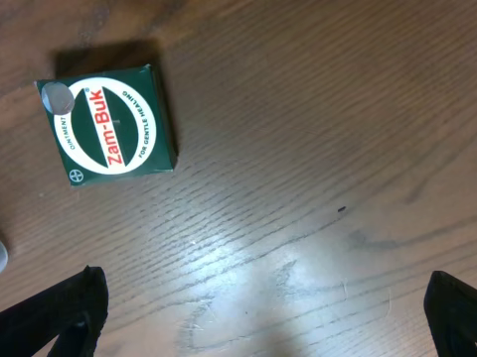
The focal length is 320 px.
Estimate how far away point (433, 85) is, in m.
0.225
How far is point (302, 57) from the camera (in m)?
0.208
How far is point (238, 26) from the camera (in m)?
0.197
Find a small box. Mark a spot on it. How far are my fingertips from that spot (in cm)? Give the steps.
Where the fingertips would meet: at (264, 295), depth ≈ 9.5 cm
Small box: at (112, 134), depth ≈ 18.3 cm
Ahead = object depth − fingertip depth = 18.3 − 9.5 = 8.8 cm
Right of the fingertips ≈ -8.7 cm
Down from the fingertips ≈ -5.9 cm
Straight-line distance = √(ahead² + right² + down²) = √(8.8² + (-8.7)² + (-5.9)²) = 13.7 cm
